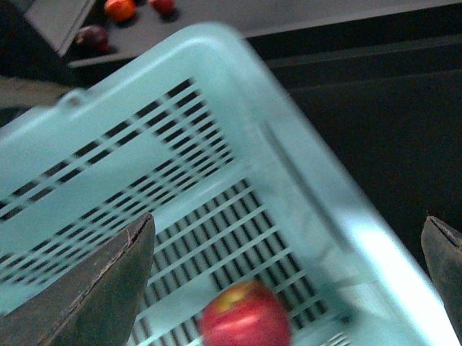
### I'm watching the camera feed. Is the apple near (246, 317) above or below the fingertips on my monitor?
below

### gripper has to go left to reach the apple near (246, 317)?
yes

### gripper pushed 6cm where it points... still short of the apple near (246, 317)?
yes

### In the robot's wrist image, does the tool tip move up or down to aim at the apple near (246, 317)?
down

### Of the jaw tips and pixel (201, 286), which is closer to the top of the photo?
the jaw tips

